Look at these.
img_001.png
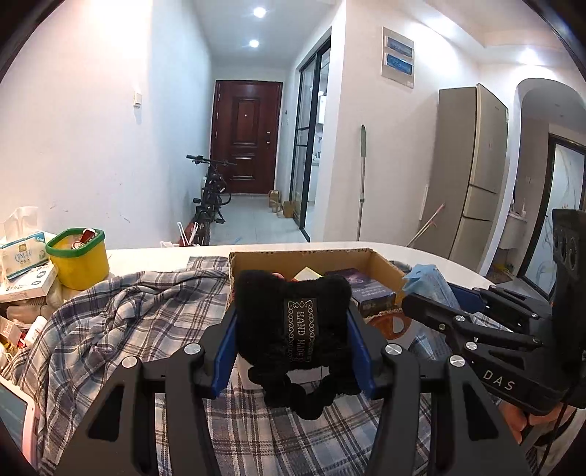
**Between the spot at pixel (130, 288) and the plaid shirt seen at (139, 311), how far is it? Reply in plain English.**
0.04 meters

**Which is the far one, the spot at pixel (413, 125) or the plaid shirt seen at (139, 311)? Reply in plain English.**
The spot at pixel (413, 125) is deeper.

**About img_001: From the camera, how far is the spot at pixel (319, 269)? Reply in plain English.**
About 0.31 meters.

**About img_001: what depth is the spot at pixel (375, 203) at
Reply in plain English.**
1.66 meters, roughly.

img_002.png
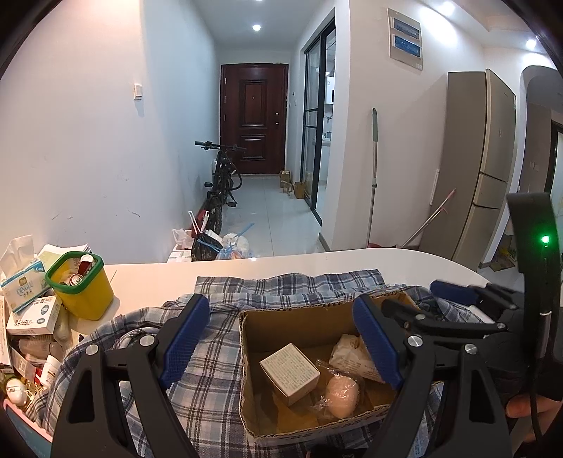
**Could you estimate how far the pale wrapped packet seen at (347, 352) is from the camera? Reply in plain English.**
Maybe 0.21 meters.

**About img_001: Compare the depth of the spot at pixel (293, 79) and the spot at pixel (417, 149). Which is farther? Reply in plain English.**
The spot at pixel (293, 79) lies farther out.

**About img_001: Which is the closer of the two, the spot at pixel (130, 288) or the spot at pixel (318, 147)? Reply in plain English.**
the spot at pixel (130, 288)

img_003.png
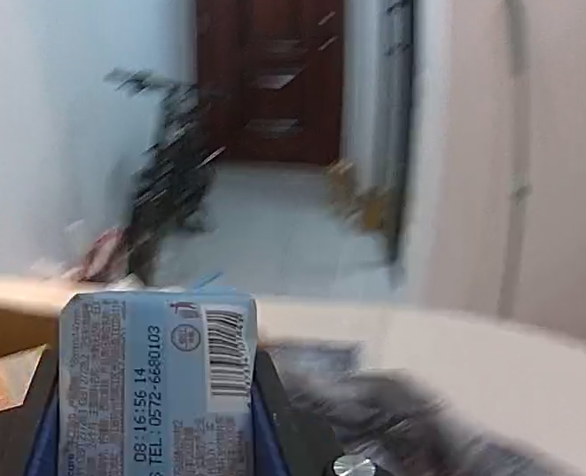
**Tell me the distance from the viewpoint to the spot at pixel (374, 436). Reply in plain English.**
Looks like 0.33 meters.

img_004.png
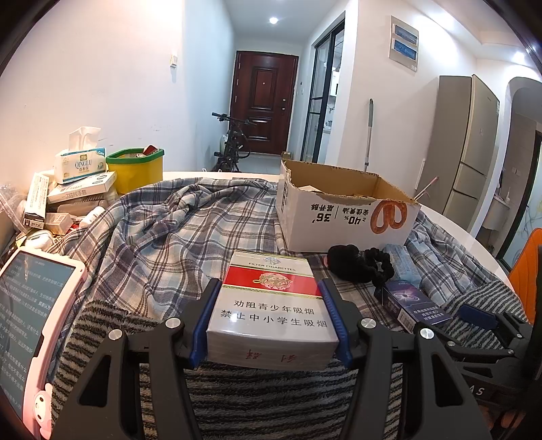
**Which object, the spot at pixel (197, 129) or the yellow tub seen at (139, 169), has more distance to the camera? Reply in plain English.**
The spot at pixel (197, 129) is farther.

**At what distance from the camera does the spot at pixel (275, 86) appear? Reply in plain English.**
Close to 3.38 meters.

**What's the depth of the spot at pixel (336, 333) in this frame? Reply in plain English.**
Its depth is about 0.08 meters.

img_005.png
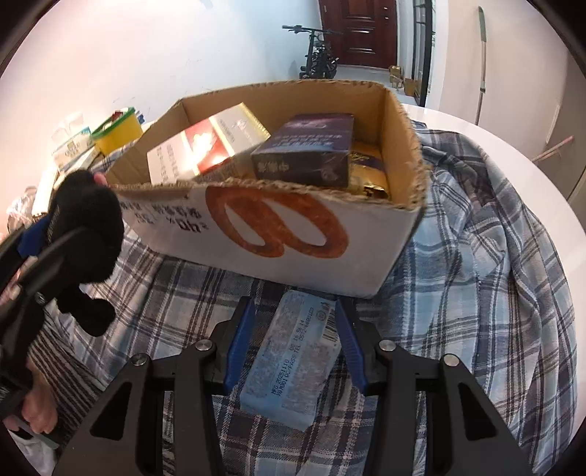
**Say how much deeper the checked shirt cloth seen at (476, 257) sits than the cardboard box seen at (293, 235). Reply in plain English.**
By about 0.03 meters.

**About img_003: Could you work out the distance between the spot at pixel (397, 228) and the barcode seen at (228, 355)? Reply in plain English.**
Just about 2.63 meters.

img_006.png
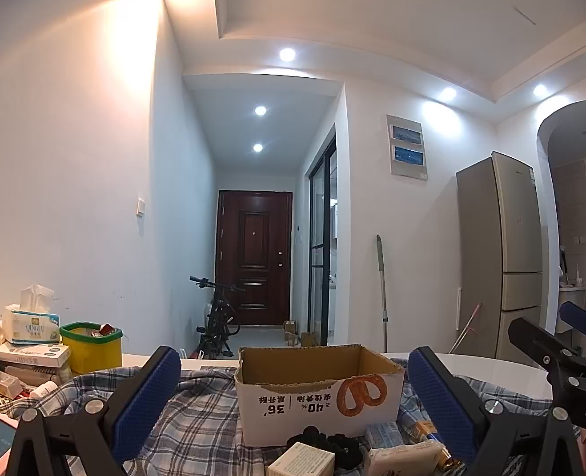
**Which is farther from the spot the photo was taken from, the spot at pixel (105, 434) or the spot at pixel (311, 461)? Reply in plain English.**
The spot at pixel (311, 461) is deeper.

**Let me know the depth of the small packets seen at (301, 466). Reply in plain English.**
0.17 meters, roughly.

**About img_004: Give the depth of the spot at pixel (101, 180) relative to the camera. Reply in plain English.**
About 0.30 meters from the camera.

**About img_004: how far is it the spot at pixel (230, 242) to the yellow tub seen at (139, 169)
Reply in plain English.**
Somewhere around 0.27 meters.

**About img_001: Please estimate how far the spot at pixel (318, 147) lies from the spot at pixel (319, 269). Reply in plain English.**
2.37 meters

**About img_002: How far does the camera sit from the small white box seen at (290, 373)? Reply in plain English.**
The camera is 0.19 meters from the small white box seen at (290, 373).

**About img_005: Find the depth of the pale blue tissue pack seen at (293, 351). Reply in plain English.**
Roughly 0.11 meters.

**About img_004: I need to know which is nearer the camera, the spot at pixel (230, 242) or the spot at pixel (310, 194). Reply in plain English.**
That's the spot at pixel (310, 194).

